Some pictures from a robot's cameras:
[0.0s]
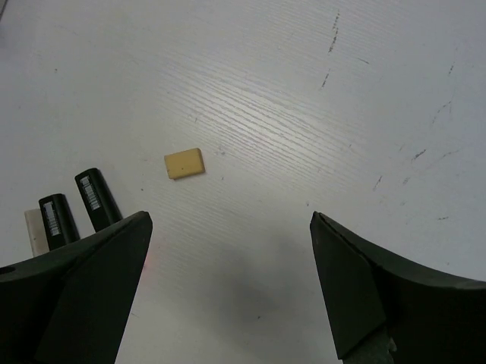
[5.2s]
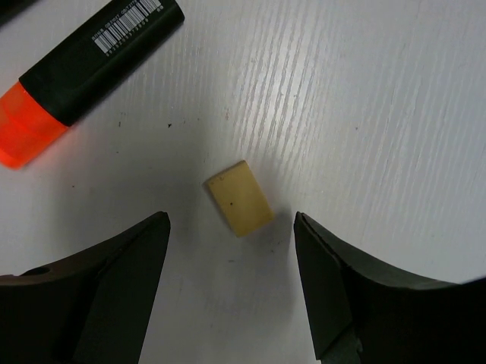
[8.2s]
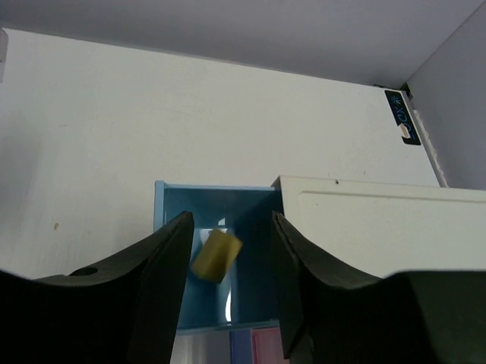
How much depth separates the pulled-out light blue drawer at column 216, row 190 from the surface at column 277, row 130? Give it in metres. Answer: 0.234 m.
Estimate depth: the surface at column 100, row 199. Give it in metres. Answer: 0.296 m.
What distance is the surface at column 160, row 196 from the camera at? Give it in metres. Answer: 0.149 m.
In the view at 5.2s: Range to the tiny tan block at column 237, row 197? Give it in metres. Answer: 0.145 m.
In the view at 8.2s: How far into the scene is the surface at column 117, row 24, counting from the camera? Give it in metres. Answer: 0.418 m.
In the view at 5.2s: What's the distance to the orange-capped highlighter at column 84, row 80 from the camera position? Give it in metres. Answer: 0.126 m.
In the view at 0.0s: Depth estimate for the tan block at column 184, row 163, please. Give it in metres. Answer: 0.271 m.
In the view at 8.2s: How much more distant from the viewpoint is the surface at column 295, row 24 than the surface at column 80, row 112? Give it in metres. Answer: 0.107 m.
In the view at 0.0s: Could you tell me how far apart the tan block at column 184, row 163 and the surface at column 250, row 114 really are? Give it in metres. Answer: 0.076 m.
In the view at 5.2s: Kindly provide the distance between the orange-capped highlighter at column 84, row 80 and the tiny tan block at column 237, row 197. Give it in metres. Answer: 0.085 m.
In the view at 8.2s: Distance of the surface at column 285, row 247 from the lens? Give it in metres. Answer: 0.102 m.
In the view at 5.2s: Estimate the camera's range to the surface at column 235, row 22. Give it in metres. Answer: 0.140 m.
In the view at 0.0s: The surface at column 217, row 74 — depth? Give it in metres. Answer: 0.279 m.
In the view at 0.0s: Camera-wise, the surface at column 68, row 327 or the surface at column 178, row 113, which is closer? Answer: The surface at column 68, row 327.
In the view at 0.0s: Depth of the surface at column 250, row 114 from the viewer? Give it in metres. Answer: 0.277 m.
